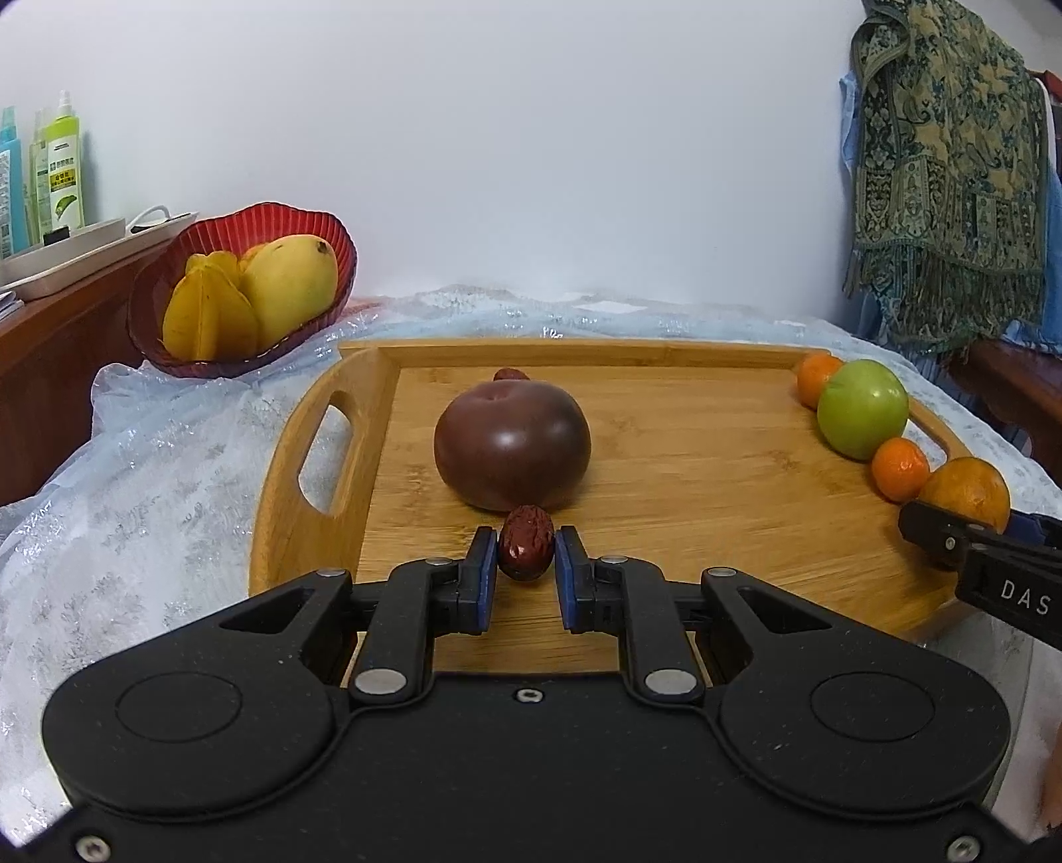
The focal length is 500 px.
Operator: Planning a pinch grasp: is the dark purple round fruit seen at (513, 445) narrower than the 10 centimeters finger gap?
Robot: yes
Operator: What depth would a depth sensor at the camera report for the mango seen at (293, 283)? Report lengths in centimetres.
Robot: roughly 33.0 centimeters
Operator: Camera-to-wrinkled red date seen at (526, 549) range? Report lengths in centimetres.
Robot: roughly 15.0 centimeters
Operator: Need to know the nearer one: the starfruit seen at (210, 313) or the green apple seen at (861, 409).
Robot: the green apple
